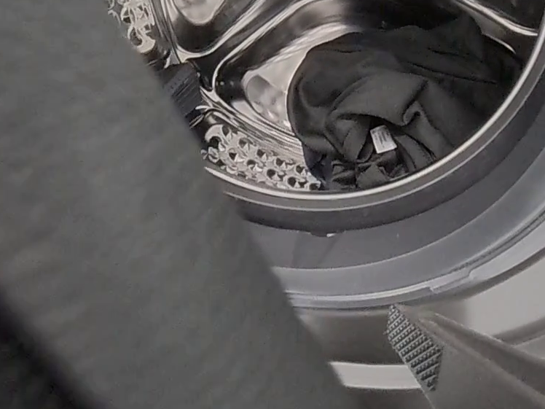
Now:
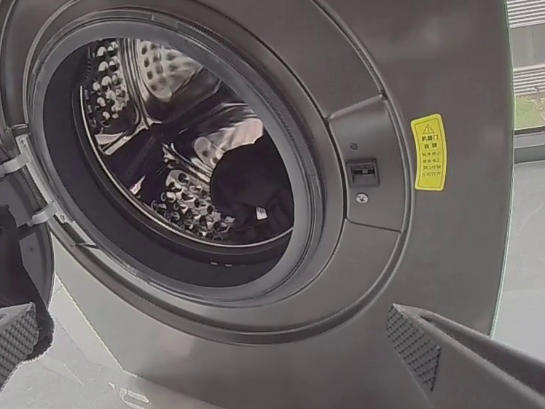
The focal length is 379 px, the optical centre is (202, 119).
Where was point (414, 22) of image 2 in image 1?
out of view
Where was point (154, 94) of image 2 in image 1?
[189, 13]
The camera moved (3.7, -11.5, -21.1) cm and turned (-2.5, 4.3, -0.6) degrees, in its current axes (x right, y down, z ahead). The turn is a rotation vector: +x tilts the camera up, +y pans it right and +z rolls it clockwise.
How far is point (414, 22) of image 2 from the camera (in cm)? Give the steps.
In image 1: out of view, so can't triangulate
Estimated depth ≈ 18.8 cm
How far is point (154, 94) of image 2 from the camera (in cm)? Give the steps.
In image 1: (189, 13)
Lens distortion: small
Without the rotation = (189, 13) rotated by (2.5, -4.3, 0.6) degrees = (161, -6)
Disparity in y = -6 - 94 = -100 px
Pixels from centre = -6 - 119 = -125 px
Depth = (focal length × move down - pixels from centre × move ahead) / disparity = (379 × (-11.5) - (-125) × (-21.1)) / (-100) = (-4358.5 - 2637.5) / (-100) = -6996 / (-100) = 70.0 cm
